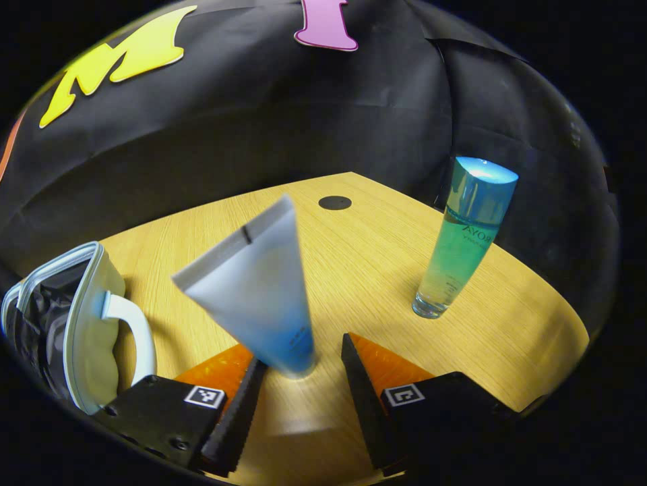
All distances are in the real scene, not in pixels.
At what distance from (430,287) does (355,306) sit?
6.8 centimetres

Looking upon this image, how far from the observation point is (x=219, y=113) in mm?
254

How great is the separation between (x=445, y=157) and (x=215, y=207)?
2.143 ft

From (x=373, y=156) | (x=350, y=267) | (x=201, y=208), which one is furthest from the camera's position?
(x=373, y=156)

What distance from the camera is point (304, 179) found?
419 mm

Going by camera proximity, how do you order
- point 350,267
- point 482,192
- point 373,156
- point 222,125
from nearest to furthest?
point 482,192 → point 350,267 → point 222,125 → point 373,156

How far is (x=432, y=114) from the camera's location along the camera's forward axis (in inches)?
16.60

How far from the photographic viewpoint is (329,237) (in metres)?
0.263

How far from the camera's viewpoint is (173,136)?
0.771 ft

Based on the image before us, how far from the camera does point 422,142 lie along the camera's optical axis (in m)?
0.482

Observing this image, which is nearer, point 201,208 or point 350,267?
point 350,267

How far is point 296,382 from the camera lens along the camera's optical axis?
12.2 centimetres

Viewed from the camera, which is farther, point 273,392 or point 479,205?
point 273,392

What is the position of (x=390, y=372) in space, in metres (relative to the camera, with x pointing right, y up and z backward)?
(0.034, -0.070, -0.082)

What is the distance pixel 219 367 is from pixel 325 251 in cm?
18.0

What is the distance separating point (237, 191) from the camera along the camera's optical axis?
14.39 inches

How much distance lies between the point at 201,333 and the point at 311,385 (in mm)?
105

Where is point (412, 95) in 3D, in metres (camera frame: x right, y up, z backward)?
(0.226, 0.410, -0.370)

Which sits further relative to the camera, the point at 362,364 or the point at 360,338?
the point at 360,338

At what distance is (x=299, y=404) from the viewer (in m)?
0.107

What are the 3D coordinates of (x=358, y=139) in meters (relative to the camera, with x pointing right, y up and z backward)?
(0.079, 0.255, -0.411)

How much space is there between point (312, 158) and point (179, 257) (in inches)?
12.32

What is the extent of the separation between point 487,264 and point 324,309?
224 millimetres
